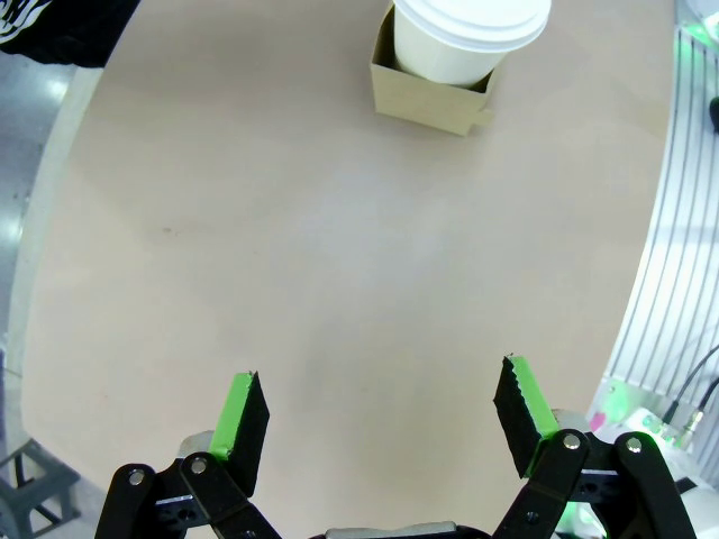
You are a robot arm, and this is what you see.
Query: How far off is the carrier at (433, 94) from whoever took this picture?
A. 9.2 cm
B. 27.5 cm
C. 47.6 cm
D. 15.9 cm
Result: B. 27.5 cm
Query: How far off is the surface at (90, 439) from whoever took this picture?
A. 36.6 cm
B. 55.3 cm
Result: A. 36.6 cm
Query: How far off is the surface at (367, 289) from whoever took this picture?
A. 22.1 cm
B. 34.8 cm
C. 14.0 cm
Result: B. 34.8 cm
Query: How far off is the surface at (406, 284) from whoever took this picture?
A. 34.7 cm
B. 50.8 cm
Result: A. 34.7 cm
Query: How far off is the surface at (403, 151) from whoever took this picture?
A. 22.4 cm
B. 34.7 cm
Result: B. 34.7 cm
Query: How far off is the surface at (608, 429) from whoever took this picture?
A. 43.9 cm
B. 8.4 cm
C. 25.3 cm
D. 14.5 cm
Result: A. 43.9 cm
